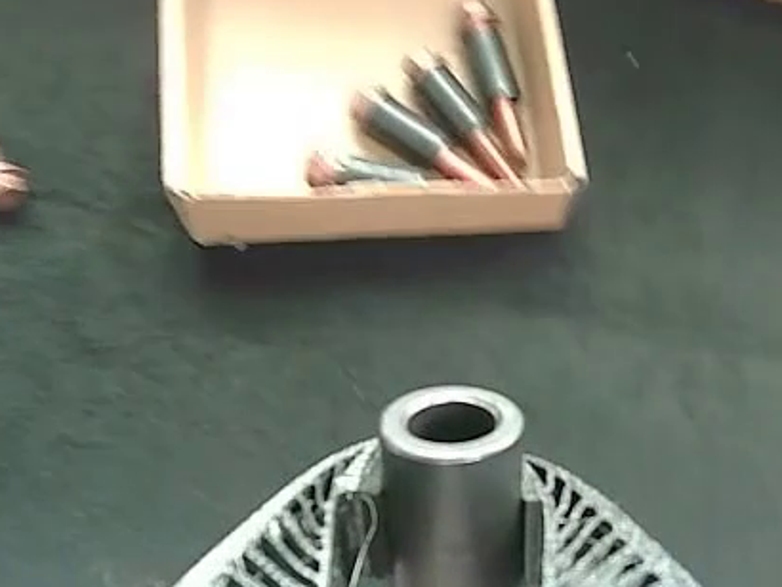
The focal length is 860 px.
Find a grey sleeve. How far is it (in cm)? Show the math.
Location: (447, 566)
Endpoints: (378, 531), (525, 531)
Apparent span = 525 - 378 = 147 px
Actual span ~ 2.1 cm
Distance = focal length * actual span / apparent span = 860 * 2.1 / 147 = 12.3 cm
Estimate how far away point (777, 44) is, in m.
0.44
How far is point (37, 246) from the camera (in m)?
0.37
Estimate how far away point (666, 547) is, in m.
0.34
